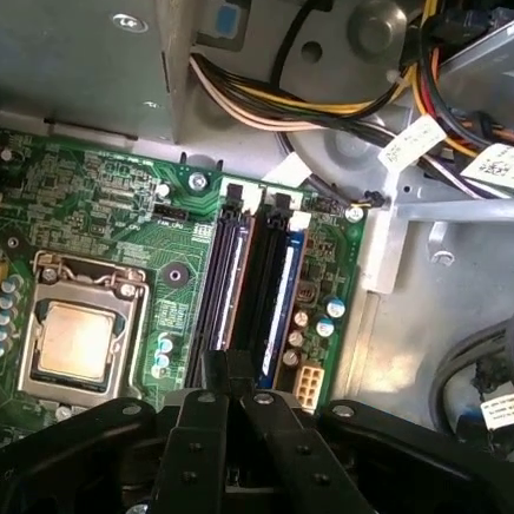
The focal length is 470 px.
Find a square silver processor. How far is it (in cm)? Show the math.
Location: (77, 333)
Opposite edges: (68, 376), (82, 306)
Apparent span = sqrt((82 - 68)**2 + (376 - 306)**2) = 71 px
Physical span ~ 3.2 cm
Distance from the camera = focal length * physical span / apparent span = 470 * 3.2 / 71 = 21.2 cm
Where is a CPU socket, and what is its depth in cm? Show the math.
Location: (90, 303)
Opposite edges: (68, 404), (95, 260)
Apparent span = sqrt((95 - 68)**2 + (404 - 260)**2) = 147 px
Physical span ~ 6.7 cm
Distance from the camera = focal length * physical span / apparent span = 470 * 6.7 / 147 = 21.4 cm
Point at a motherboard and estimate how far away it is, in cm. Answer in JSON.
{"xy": [32, 279], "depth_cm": 21.0}
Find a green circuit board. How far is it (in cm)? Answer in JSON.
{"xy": [79, 199], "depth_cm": 21.0}
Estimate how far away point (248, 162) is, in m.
0.219
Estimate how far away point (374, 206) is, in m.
0.209
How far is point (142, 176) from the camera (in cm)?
20.9
